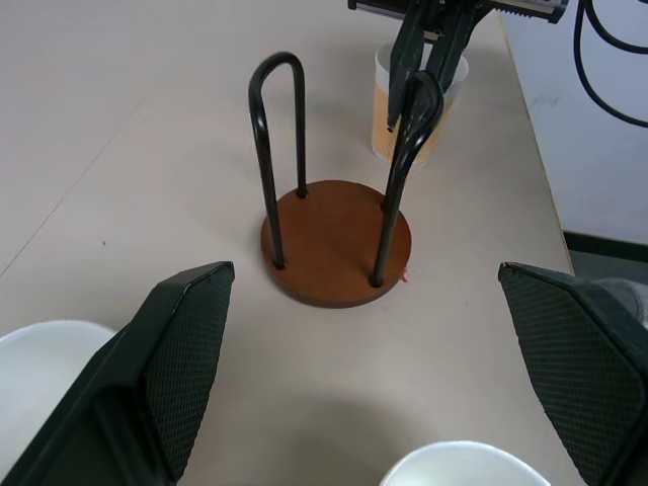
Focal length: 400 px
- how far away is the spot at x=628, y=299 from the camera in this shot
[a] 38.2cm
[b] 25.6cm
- [a] 38.2cm
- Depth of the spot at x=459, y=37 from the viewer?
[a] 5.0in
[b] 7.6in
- [b] 7.6in
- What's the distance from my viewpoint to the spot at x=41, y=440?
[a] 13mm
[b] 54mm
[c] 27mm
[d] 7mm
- [b] 54mm
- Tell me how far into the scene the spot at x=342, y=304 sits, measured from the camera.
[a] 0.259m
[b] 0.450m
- [a] 0.259m
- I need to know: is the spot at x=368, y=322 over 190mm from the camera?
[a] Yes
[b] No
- [a] Yes
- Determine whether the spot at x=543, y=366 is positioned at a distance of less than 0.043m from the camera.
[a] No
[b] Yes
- [a] No
